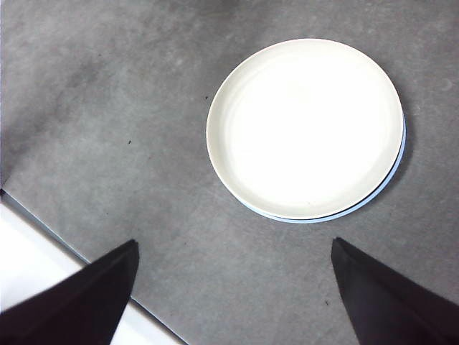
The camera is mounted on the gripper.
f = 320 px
left or right of the gripper, the white plate at pixel (305, 126)?
Right
left or right of the gripper, the blue plate at pixel (348, 211)?
Right
Would the hand remain short of the blue plate at pixel (348, 211) following a 0.08 m forward move along its axis?
Yes
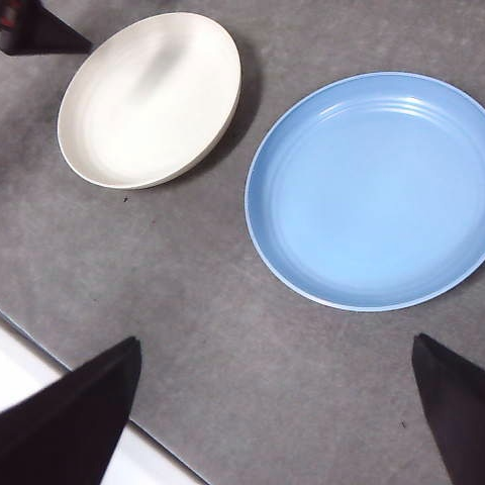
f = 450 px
left or right of the gripper, the blue plate at pixel (381, 192)?
Right
Would the hand remain short of the blue plate at pixel (381, 192) following a 0.4 m forward move along its axis?
No
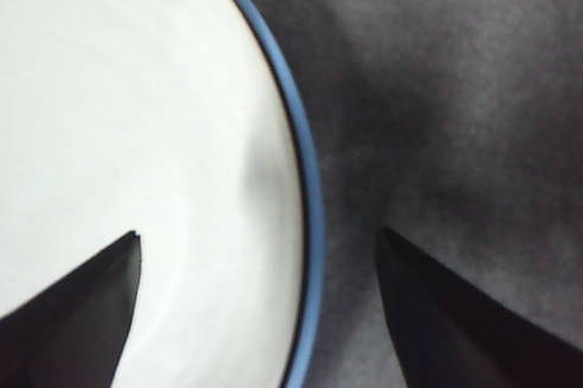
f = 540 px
left or right of the gripper, the white plate at pixel (55, 108)?
Left
Would the hand remain short of the white plate at pixel (55, 108) following a 0.09 m forward move along its axis?
No
